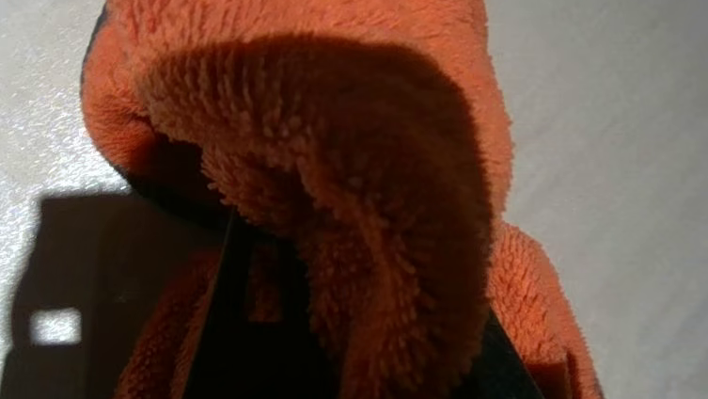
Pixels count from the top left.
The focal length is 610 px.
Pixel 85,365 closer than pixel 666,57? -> yes
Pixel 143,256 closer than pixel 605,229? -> yes
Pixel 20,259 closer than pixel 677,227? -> yes
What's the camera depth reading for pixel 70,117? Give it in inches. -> about 5.3in
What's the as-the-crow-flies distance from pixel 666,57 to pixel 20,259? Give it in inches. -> about 7.1in
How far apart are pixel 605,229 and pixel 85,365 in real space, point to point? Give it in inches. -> about 5.3in
